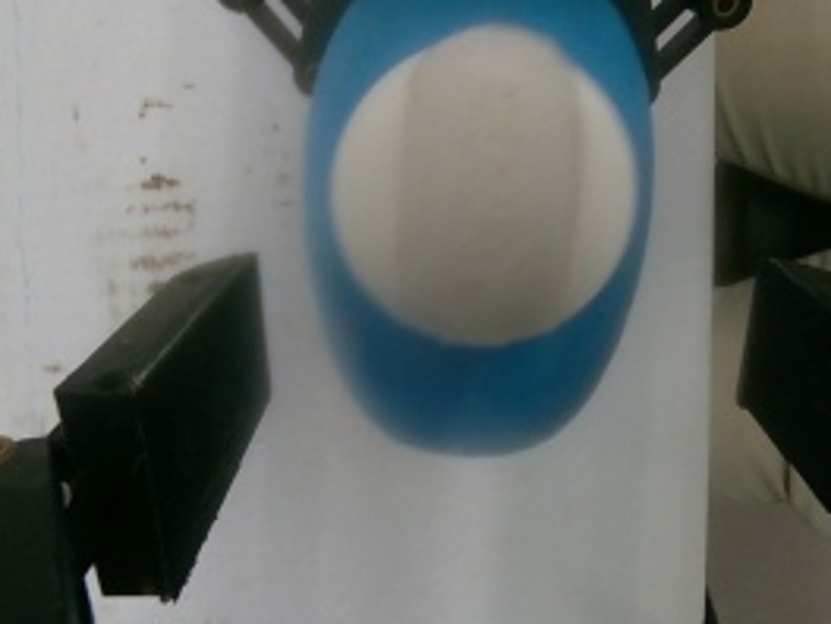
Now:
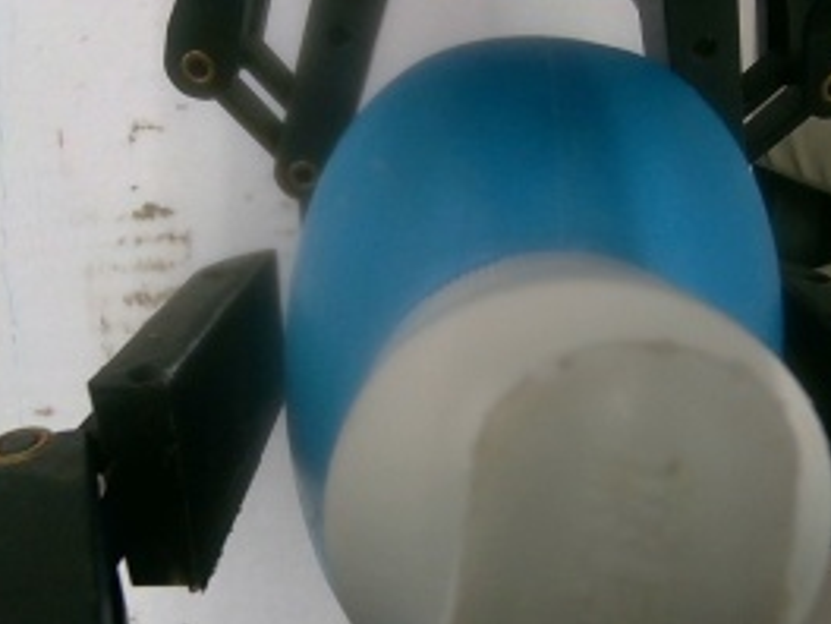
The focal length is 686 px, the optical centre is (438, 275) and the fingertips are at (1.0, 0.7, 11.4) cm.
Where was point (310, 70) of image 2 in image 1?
out of view
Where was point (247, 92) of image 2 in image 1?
[271, 15]
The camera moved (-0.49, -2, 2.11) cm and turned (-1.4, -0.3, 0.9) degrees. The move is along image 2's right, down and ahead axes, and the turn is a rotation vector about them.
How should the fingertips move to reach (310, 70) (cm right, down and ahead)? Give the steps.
Same point in image 1: out of view, so can't triangulate
Estimated depth ≈ 10.3 cm
Right of the camera = (x − centre x) × depth / focal length = (310 − 438) × 10.3 / 686 = -1.9 cm
Down from the camera = (y − centre y) × depth / focal length = (70 − 275) × 10.3 / 686 = -3.1 cm
Offset = (right, down, depth) − fingertips = (-1.9, -3.1, 10.3) − (1.0, 0.7, 11.4) = (-2.9, -3.8, -1.1) cm
Would the fingertips close on that exact spot? no
